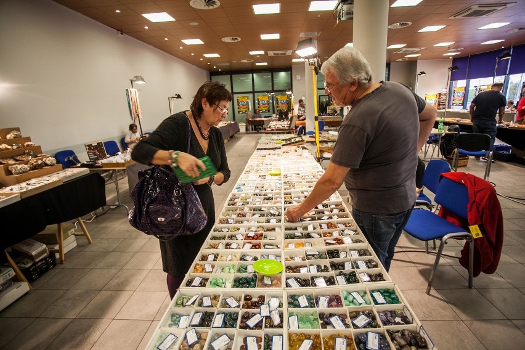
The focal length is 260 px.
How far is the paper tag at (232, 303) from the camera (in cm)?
130.4
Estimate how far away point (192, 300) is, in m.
1.33
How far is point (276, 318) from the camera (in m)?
1.20
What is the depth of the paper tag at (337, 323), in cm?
116.9
